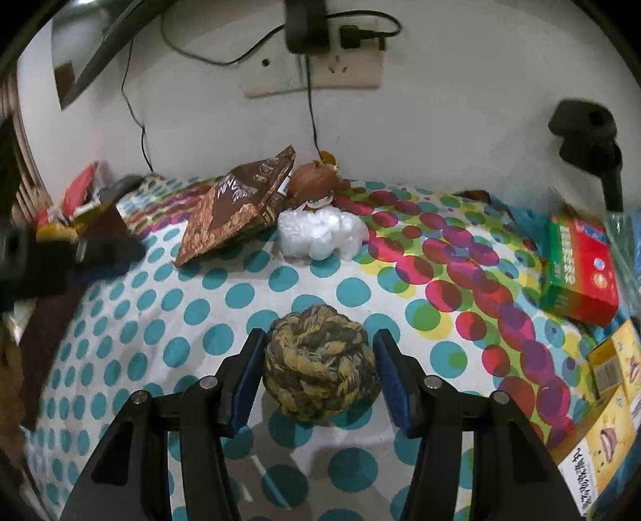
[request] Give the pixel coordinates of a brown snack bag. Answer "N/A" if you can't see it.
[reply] column 236, row 204
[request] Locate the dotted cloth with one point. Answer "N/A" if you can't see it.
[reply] column 168, row 320
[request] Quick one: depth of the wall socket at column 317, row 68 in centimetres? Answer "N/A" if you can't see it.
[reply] 19.8 centimeters.
